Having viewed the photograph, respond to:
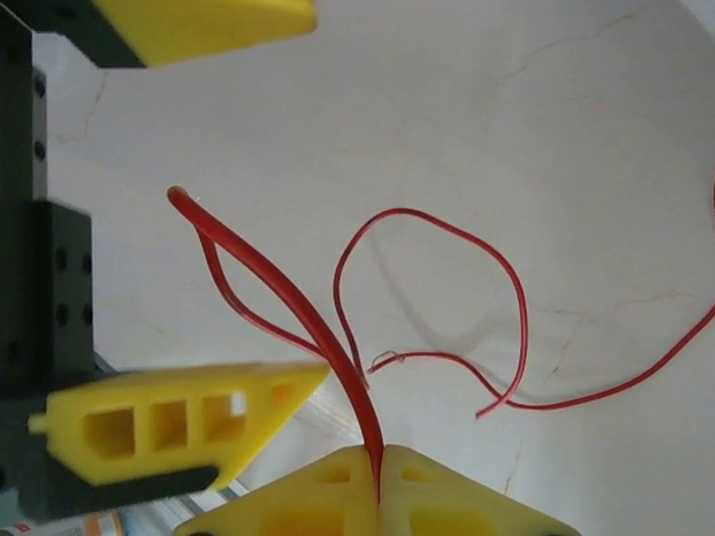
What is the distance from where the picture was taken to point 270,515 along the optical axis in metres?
0.069

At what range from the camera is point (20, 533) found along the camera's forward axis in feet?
1.185

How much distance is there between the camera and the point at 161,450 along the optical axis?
114 millimetres

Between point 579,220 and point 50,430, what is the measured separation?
287 millimetres

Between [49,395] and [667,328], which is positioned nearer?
[49,395]

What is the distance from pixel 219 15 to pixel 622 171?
248mm

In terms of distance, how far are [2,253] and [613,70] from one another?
0.321 m

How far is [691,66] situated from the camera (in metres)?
0.294

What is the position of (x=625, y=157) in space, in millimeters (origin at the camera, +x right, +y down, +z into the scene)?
(156, -64, 303)

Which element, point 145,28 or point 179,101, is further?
point 179,101

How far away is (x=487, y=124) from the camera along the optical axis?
340mm

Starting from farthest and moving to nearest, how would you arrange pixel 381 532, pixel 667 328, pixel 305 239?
pixel 305 239 > pixel 667 328 > pixel 381 532

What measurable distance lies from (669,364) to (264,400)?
25.0 centimetres

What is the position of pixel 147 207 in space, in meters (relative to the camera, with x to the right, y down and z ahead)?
(-0.180, -0.051, 0.456)

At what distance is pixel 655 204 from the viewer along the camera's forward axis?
0.294 meters

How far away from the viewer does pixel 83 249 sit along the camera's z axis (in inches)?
6.39

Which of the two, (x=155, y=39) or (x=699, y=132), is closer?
(x=155, y=39)

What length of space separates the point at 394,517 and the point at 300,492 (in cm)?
1.5

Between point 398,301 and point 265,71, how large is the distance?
0.213 meters

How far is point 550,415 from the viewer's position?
0.999 ft

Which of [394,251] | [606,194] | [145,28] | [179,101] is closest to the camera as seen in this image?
[145,28]

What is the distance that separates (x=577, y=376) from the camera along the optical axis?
0.301 m

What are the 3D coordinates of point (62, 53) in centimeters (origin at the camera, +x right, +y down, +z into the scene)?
(-28.4, -20.7, 51.8)
